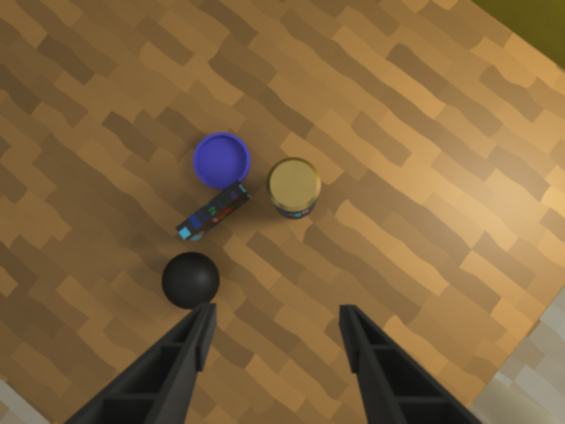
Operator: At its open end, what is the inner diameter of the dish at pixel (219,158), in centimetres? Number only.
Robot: 6.2
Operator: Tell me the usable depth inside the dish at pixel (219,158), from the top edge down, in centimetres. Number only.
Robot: 1.1
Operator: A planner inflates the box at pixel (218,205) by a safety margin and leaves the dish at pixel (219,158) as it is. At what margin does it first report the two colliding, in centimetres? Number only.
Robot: 0.6
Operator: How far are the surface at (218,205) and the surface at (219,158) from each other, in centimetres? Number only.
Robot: 9.2
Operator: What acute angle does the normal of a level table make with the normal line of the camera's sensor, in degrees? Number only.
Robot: 5
